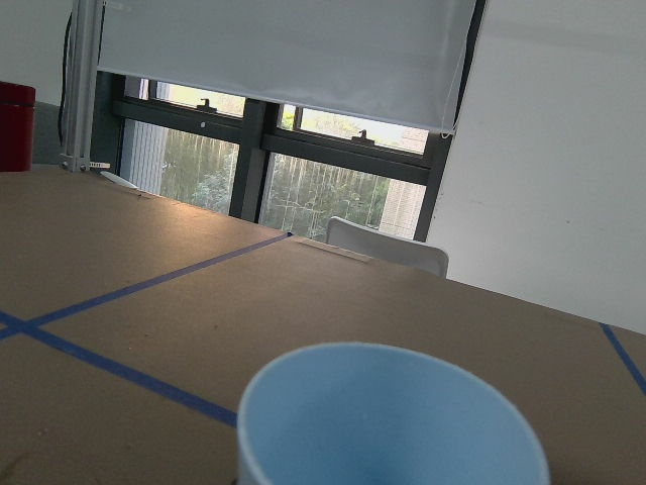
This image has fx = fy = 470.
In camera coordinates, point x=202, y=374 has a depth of 27 cm.
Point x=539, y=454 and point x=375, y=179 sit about 195 cm from each other.
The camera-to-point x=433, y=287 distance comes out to 54 cm.
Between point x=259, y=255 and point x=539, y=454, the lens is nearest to point x=539, y=454.
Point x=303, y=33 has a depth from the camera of 194 cm.
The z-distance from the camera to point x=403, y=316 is 43 cm.
